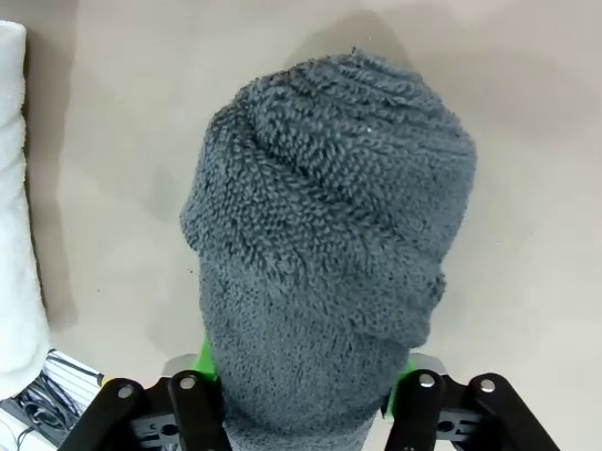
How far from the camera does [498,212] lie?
137 mm

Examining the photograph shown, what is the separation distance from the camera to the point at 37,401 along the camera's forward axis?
56.6 centimetres

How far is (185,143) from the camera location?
0.148 metres

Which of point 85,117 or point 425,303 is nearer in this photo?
point 425,303

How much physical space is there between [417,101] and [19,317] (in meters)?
0.215

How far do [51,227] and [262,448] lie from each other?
0.157 metres

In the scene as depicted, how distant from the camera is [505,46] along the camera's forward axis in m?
0.110

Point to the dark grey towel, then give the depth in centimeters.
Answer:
[331,262], 8.3 centimeters

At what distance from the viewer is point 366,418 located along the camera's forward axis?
10.6 cm

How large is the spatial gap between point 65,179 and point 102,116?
1.65 inches

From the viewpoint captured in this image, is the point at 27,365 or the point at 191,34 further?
the point at 27,365

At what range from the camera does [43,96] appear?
149 millimetres

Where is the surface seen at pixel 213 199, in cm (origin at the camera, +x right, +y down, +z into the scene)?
(-2.0, -0.6, 8.8)

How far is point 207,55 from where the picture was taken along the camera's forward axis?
0.428ft

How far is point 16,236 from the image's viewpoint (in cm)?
16.7

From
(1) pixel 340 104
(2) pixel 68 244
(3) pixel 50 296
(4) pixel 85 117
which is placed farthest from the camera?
(3) pixel 50 296

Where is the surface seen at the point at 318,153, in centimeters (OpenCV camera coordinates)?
(0.3, -1.5, 8.0)

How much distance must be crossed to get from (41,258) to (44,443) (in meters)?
0.731
